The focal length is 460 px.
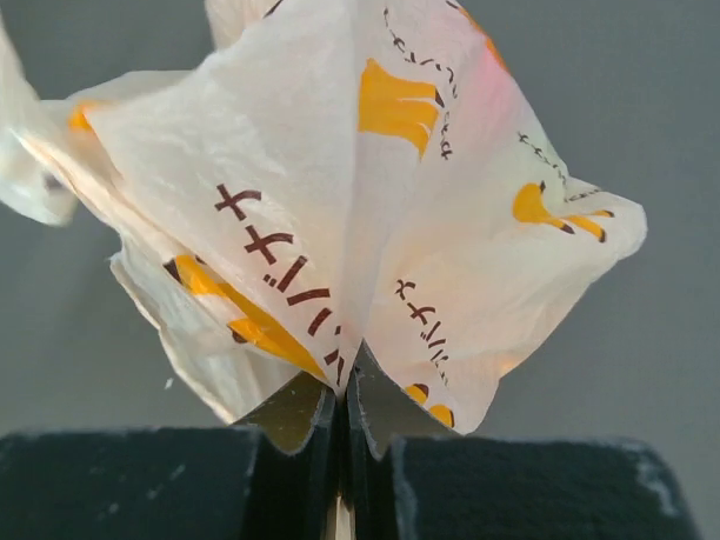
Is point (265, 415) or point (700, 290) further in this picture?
point (700, 290)

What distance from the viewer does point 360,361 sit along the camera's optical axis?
0.113 m

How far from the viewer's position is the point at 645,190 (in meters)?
0.408

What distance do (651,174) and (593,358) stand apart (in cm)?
17.2

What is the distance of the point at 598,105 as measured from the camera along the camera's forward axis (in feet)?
1.345

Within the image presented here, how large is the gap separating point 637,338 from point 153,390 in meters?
0.406

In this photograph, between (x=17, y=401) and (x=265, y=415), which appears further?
(x=17, y=401)

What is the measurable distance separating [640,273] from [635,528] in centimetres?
43.7

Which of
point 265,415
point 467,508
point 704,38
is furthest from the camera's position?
point 704,38

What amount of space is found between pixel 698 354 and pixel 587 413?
0.115 m

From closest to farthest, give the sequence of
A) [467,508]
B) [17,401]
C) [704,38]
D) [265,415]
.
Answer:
[467,508] < [265,415] < [17,401] < [704,38]

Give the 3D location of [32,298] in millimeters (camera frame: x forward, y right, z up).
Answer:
(355, -257, -22)

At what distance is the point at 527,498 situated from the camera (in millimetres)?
31

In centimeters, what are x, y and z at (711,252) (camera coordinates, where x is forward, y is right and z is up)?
(41.0, 31.4, 1.6)

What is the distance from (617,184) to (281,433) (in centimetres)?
42.3

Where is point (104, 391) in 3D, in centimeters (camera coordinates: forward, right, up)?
(35.5, -20.1, -9.5)

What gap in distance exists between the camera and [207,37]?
0.382 meters

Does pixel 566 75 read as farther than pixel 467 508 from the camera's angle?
Yes

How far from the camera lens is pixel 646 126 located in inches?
16.26

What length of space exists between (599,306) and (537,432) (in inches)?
4.73

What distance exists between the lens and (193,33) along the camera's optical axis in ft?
1.252

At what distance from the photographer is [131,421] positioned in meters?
0.355

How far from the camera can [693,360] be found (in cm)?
40.1
